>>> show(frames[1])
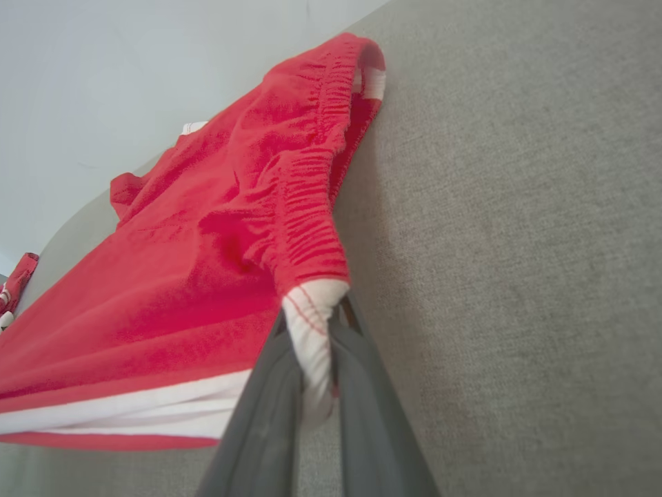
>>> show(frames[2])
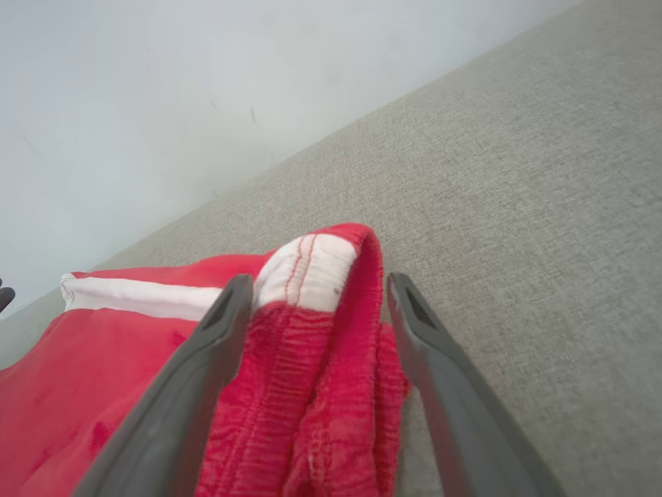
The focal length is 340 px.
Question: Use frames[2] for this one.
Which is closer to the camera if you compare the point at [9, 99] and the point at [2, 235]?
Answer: point at [9, 99]

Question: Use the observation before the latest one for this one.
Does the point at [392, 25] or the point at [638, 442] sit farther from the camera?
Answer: point at [392, 25]

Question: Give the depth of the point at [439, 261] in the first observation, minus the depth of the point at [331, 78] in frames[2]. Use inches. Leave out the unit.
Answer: -9.7

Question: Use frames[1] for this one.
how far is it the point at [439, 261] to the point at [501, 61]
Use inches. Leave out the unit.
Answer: 4.4

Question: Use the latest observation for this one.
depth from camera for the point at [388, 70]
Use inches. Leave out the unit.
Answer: 14.8

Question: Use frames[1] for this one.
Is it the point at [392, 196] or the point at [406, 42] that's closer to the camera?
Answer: point at [392, 196]

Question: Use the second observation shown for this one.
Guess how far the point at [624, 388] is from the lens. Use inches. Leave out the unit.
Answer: 3.4

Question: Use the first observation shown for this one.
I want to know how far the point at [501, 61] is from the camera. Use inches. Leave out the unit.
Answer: 6.7

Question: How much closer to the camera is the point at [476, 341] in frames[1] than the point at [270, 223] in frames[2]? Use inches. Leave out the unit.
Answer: 4.1

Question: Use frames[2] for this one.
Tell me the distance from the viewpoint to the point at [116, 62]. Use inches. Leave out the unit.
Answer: 14.0

